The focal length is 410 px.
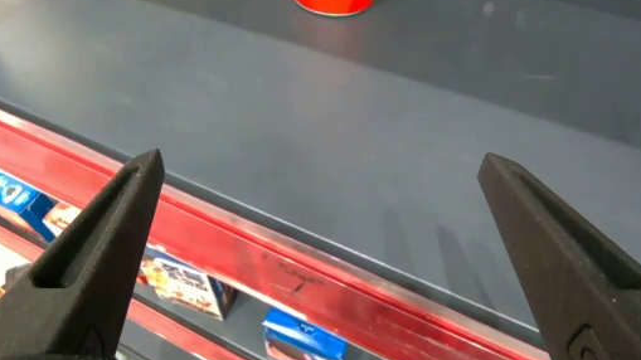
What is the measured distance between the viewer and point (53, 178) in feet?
0.717

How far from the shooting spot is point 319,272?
182mm

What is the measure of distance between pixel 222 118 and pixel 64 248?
15.3 cm

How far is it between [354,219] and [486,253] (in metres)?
0.061

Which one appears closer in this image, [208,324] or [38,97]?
[38,97]

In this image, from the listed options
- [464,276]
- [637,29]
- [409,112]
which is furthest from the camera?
[637,29]

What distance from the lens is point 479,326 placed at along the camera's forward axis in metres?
0.170

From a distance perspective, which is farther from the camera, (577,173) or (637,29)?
(637,29)

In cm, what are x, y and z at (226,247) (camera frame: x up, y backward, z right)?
(-3.3, -19.7, -4.6)

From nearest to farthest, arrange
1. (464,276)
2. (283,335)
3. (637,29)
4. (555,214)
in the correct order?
(555,214) < (464,276) < (637,29) < (283,335)

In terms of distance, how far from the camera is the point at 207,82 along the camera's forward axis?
0.240m

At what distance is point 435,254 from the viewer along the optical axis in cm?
18.8

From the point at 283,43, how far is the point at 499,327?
0.657ft

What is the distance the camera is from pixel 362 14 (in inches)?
11.35

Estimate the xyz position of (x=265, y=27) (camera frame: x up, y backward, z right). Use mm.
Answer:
(103, -274, -38)

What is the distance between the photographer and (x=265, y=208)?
196 mm

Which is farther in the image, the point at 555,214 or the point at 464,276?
the point at 464,276

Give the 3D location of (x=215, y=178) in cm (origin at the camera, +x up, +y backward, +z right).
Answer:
(0.1, -20.3, -5.3)

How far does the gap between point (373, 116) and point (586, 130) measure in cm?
11.8

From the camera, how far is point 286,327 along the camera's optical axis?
41.5 centimetres

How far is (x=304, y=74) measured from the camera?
9.79 inches

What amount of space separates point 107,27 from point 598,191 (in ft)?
1.001

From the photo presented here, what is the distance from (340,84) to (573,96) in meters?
0.139
